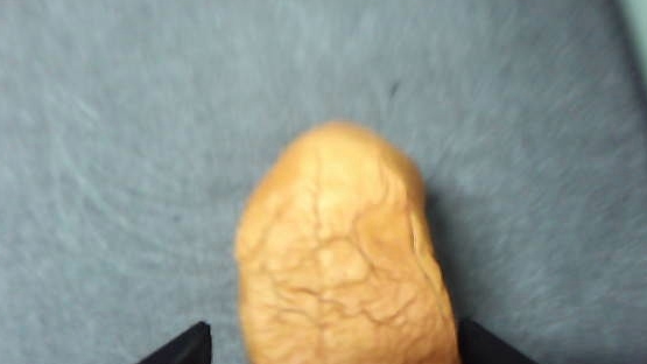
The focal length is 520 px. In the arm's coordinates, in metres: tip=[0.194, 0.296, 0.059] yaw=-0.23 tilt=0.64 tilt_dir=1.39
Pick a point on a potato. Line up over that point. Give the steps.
Potato: at (347, 307)
Spot straight below the gripper: (337, 338)
Error right in the image: about 0.003 m
Error up in the image: about 0.006 m
Image right, in the arm's axes = (cos(yaw), sin(yaw)) = (cos(-0.23), sin(-0.23)) = (0.974, -0.228)
Image up, in the arm's axes = (-sin(yaw), cos(yaw)) = (0.228, 0.974)
Move = error right * image right + error up * image up = 0.003 * (0.974, -0.228) + 0.006 * (0.228, 0.974) = (0.004, 0.005) m
New position = tip + move = (0.194, 0.296) + (0.004, 0.005) = (0.198, 0.301) m
Length of the move = sqrt(0.004^2 + 0.005^2) = 0.006 m
Already lined up (within 0.02 m)? 0.006 < 0.02, so yes
